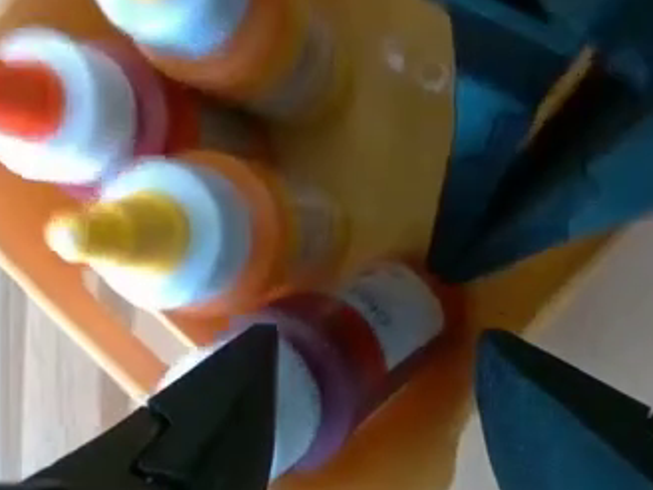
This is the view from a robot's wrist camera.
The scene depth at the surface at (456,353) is 0.15m.
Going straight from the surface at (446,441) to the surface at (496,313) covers 0.04m.
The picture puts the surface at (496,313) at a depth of 0.15m.
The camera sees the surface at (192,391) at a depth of 0.08m.
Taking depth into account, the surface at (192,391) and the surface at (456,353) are 0.09m apart.
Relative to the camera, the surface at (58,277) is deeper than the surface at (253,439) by 0.06m.
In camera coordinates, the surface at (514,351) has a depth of 0.10m.
